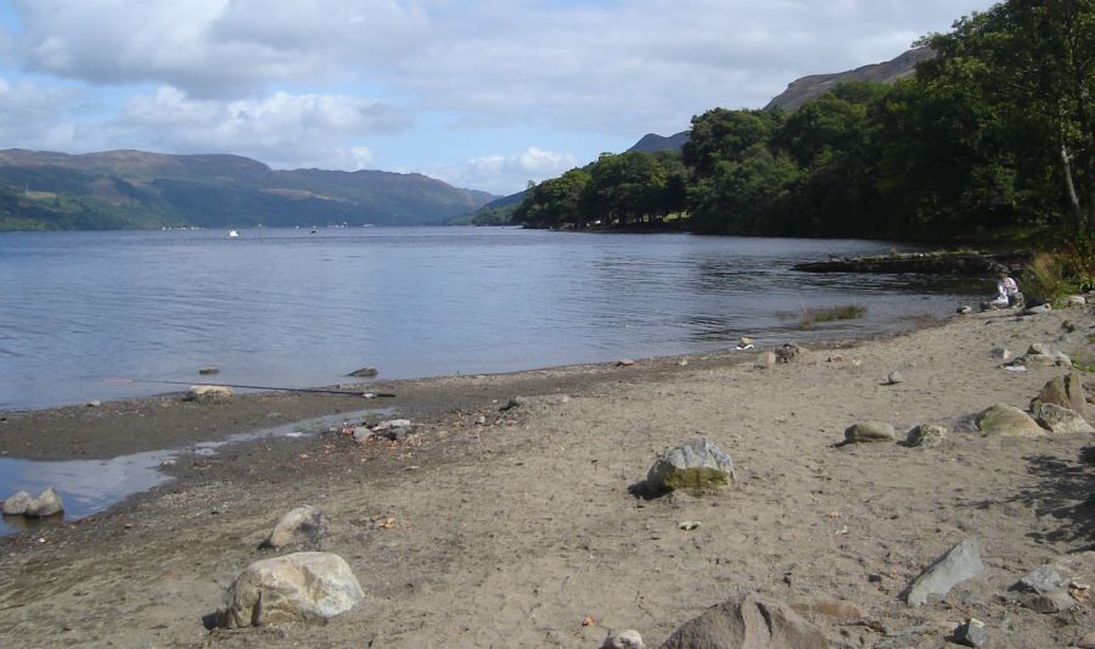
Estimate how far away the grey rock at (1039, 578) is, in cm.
535.9
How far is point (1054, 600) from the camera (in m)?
5.105
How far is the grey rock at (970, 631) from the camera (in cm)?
483.6
